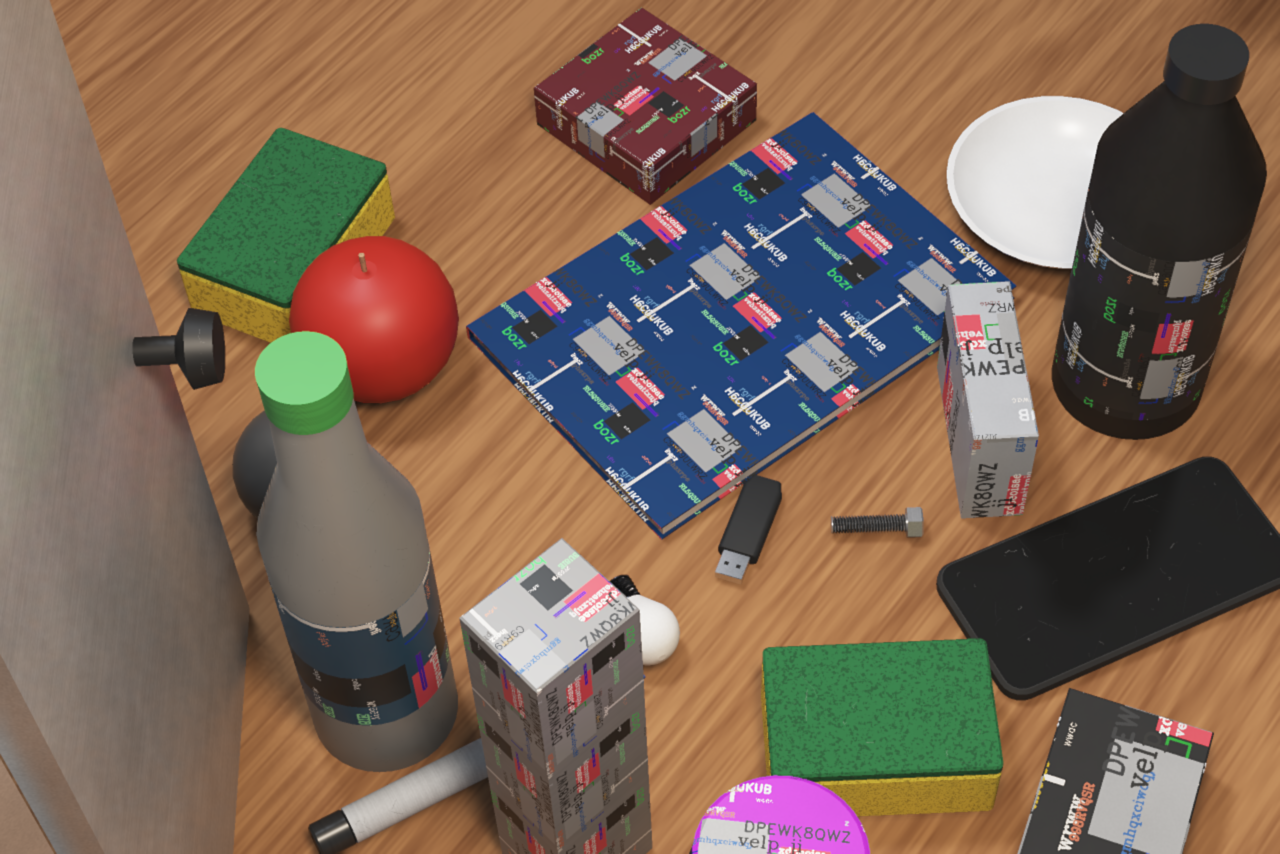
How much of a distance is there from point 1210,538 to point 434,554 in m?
0.331

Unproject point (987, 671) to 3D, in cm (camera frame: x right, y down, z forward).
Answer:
(13.6, 9.6, 87.4)

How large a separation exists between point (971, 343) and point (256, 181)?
34.1cm

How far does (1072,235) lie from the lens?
1.048m

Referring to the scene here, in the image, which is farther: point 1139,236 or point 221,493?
point 221,493

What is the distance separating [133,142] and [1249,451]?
21.86 inches

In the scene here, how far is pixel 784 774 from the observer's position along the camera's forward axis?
85.1cm

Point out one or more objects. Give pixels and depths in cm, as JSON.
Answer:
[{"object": "plug", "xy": [748, 527], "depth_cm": 95.3}, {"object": "bolt", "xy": [882, 523], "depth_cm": 95.1}]

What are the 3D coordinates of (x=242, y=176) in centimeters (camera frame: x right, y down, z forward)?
(-18.5, -11.7, 103.7)

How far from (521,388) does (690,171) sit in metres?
0.151

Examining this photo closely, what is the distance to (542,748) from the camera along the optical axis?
2.438 feet

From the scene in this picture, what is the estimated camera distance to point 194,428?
100.1 cm

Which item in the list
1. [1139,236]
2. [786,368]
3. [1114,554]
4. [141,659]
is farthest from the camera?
[786,368]

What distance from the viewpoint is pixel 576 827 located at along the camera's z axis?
0.805 metres

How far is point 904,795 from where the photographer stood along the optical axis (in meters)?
0.866

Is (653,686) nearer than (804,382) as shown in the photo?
Yes

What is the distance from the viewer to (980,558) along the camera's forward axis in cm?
94.0

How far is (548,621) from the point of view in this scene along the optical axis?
72.5cm
